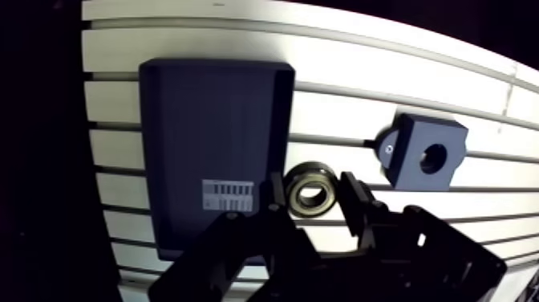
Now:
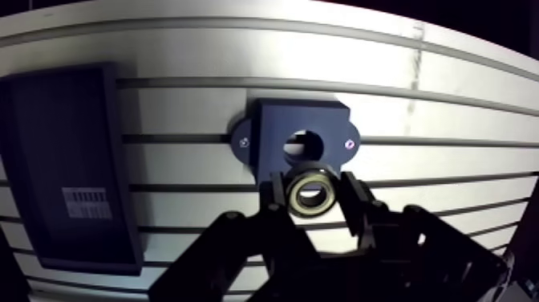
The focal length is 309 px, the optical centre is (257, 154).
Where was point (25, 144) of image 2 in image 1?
[166, 132]
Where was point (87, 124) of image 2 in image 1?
[249, 119]
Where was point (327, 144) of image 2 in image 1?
[449, 156]
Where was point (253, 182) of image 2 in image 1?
[387, 183]
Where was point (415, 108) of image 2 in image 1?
[502, 129]
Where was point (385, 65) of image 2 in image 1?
[488, 95]
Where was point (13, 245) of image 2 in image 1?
[115, 235]
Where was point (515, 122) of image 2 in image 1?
out of view
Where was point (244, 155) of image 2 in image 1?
[386, 160]
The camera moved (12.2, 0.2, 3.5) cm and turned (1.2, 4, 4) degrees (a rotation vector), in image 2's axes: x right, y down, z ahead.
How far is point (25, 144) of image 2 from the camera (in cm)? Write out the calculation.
Same point in image 1: (166, 132)
Lens distortion: too large to triangulate
Depth ≈ 23.8 cm
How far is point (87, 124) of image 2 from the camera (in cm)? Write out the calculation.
Same point in image 1: (249, 119)
Lens distortion: too large to triangulate
Depth ≈ 24.1 cm
